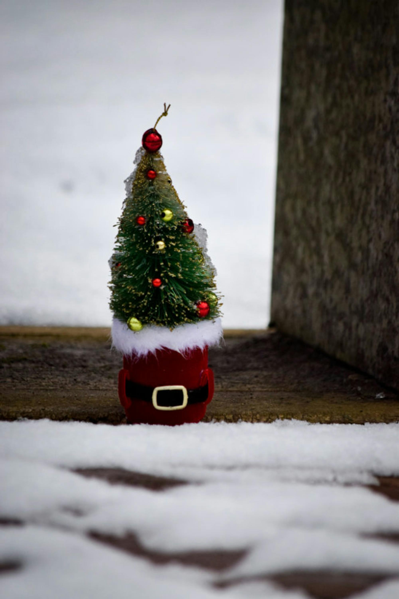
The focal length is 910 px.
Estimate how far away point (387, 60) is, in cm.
48.0
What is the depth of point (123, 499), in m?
0.34
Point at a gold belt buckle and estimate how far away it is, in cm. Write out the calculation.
Location: (170, 389)
Edge pixels: (152, 399), (188, 394)
Size in pixels = √((188 - 152)² + (399 - 394)²) = 36 px
True size ≈ 1.6 cm
Depth = focal length × true size / size in pixels = 910 × 1.6 / 36 = 40.4 cm
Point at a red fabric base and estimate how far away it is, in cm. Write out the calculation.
Location: (166, 376)
Edge pixels: (119, 397), (211, 371)
Size in pixels = √((211 - 119)² + (397 - 371)²) = 96 px
True size ≈ 4.3 cm
Depth = focal length × true size / size in pixels = 910 × 4.3 / 96 = 40.8 cm
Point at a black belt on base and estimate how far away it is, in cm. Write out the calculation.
Location: (167, 394)
Edge pixels: (126, 392), (207, 397)
Size in pixels = √((207 - 126)² + (397 - 392)²) = 81 px
True size ≈ 3.6 cm
Depth = focal length × true size / size in pixels = 910 × 3.6 / 81 = 40.4 cm
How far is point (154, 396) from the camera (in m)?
0.40
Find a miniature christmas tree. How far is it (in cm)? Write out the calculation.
Location: (160, 293)
Edge pixels: (165, 104), (170, 423)
Size in pixels = √((170 - 165)² + (423 - 104)²) = 319 px
True size ≈ 14.1 cm
Depth = focal length × true size / size in pixels = 910 × 14.1 / 319 = 40.2 cm
